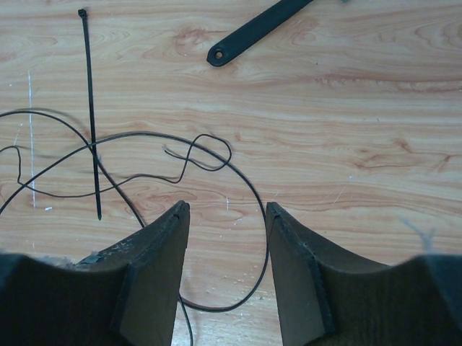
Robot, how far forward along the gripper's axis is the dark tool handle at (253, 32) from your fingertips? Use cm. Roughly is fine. 22 centimetres
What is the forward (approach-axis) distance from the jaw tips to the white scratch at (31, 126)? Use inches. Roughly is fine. 7 inches
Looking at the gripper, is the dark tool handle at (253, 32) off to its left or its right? right
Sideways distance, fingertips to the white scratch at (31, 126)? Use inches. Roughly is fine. 9 inches to the left
